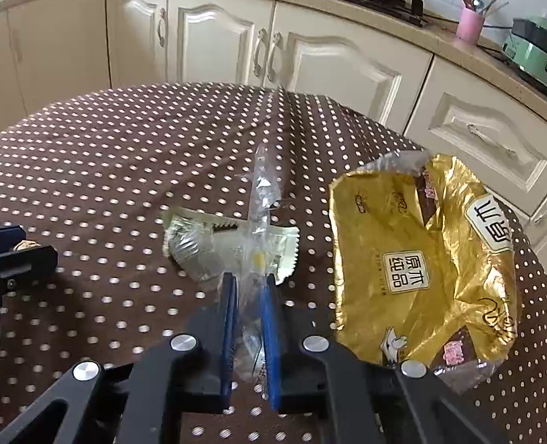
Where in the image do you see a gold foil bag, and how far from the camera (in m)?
[421, 259], 0.140 m

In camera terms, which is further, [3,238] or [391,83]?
[391,83]

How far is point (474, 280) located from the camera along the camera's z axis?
0.387 feet

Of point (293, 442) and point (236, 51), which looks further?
point (236, 51)

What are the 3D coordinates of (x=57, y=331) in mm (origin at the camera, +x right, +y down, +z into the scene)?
(-107, 57, 124)

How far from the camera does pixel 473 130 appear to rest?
1.939 ft

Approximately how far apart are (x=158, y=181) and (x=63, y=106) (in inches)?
6.84

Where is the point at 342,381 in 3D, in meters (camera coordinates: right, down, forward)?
(0.017, 0.037, 0.066)

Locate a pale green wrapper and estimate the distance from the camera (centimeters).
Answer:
(195,247), 16.8 centimeters

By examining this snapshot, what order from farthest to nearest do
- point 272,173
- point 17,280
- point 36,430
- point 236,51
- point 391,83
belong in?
point 236,51 > point 391,83 > point 272,173 > point 17,280 > point 36,430

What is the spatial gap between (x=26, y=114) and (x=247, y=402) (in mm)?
1340

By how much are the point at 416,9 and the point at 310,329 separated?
3.293 ft

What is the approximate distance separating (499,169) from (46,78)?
4.999 feet

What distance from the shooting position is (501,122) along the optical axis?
54.0 cm

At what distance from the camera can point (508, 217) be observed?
0.249m

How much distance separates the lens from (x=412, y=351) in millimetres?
112

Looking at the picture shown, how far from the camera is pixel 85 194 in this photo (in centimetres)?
18.8

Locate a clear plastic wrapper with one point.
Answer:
(263, 199)

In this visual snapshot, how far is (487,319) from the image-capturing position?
10.1 centimetres

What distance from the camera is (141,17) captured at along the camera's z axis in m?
0.896
